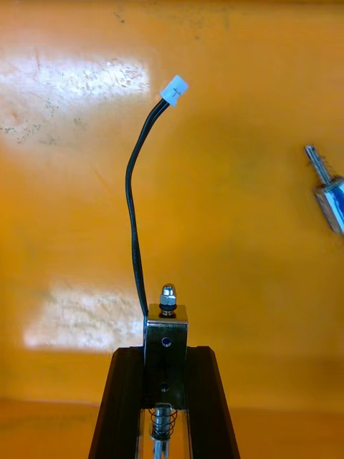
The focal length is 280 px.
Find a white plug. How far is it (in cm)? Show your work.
Pixel: (174, 90)
Endpoints: (165, 100), (183, 81)
Span in pixels = sqrt((183 - 165)**2 + (100 - 81)**2) = 26 px
Actual span ~ 1.3 cm
Depth = focal length * actual span / span in pixels = 280 * 1.3 / 26 = 14.0 cm
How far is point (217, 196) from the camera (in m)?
0.167
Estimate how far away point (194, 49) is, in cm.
14.3
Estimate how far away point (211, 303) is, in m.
0.190
